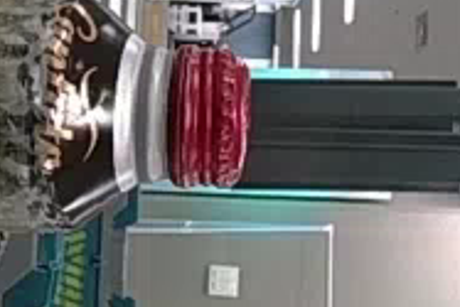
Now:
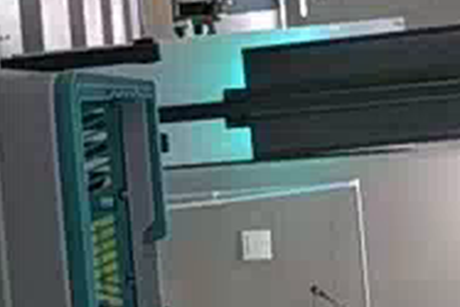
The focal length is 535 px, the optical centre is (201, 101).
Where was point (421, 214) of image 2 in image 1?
[391, 269]
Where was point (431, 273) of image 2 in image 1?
out of view
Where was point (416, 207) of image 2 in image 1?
[387, 261]
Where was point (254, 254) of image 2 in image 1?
[220, 290]
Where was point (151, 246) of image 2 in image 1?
[120, 232]
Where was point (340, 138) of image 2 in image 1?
[318, 177]
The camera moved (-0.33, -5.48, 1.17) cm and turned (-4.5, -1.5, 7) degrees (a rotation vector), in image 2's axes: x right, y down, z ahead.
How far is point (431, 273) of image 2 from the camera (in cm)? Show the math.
Same point in image 1: out of view, so can't triangulate
Depth ≈ 225.5 cm
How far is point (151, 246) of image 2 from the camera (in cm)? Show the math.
Same point in image 1: (120, 232)
Lens distortion: small
Corrected for the turn = (120, 232) rotated by (4.5, 1.5, -7) degrees = (149, 196)
Disparity in y = 196 - 246 = -50 px
Pixels from centre = 196 - 101 = 95 px
Depth = (focal length · move down - pixels from centre · move ahead) / disparity = (535 · (-5.48) - 95 · 1.17) / (-50) = (-2931.8 - 111.15) / (-50) = -3042.95 / (-50) = 60.9 cm
